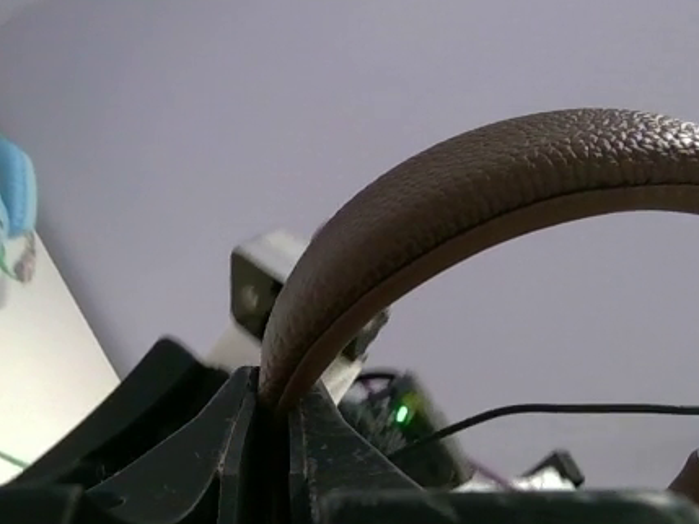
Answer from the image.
Range to the spot at (x=17, y=82)? Reply in plain English.
Answer:
Around 82 centimeters.
Check if the spot at (x=546, y=303) is closer to camera than the spot at (x=660, y=196).
Answer:
no
How far into the scene is the spot at (x=131, y=109), counting from the camera? Reply in plain English.
Answer:
Looks like 82 centimeters.
What distance is the spot at (x=421, y=371) from the camera at? Reply in plain English.
Answer:
Around 80 centimeters.
i need the depth for the spot at (x=61, y=270)
Reply in plain English.
Answer:
It's roughly 83 centimeters from the lens.
depth from camera for the spot at (x=579, y=7)
Reply in plain English.
Answer:
Roughly 79 centimeters.
